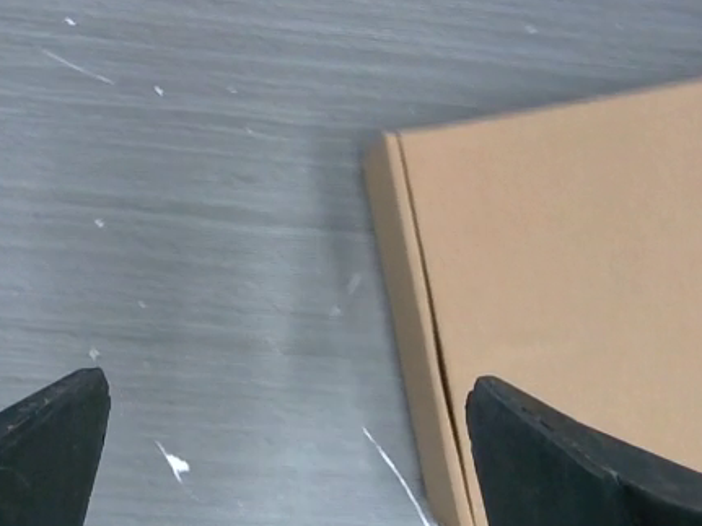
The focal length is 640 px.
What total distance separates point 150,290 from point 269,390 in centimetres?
7.8

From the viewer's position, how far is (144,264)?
1.027 feet

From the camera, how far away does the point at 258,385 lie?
0.32 m

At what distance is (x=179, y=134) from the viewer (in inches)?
12.58

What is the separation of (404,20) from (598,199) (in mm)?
138

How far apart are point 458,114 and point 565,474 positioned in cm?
26.9

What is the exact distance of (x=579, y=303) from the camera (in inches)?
11.02

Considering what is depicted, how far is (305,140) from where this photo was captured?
1.081 ft

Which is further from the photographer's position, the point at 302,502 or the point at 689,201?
the point at 302,502

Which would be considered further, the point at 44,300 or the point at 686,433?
the point at 44,300

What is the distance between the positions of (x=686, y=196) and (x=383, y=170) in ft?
0.43

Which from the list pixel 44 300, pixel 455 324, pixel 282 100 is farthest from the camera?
pixel 282 100

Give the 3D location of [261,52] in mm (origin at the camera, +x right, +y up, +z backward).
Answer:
(-46, 106, -329)

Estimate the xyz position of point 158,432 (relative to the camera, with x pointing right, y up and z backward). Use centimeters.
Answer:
(-9.7, -8.5, -30.9)

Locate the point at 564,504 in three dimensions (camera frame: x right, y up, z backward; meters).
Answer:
(0.032, -0.037, -0.097)

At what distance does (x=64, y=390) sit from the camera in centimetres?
12.3

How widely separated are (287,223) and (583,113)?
0.471ft

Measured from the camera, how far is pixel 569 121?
28.3 centimetres

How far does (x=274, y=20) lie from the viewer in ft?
1.08

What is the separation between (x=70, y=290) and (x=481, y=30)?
250 mm

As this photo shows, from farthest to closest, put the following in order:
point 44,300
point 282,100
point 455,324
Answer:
point 282,100, point 44,300, point 455,324

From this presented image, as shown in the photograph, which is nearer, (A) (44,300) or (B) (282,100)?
(A) (44,300)

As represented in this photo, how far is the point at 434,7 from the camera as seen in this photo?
13.55 inches
